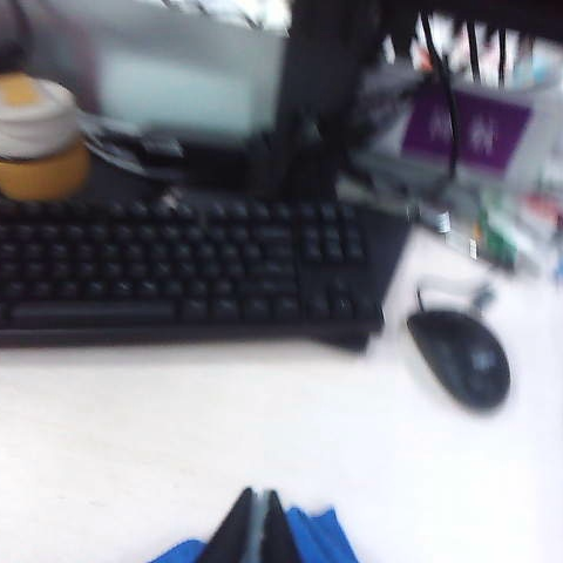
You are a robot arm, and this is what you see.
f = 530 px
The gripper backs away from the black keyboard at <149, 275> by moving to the right.
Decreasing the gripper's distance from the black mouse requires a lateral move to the right.
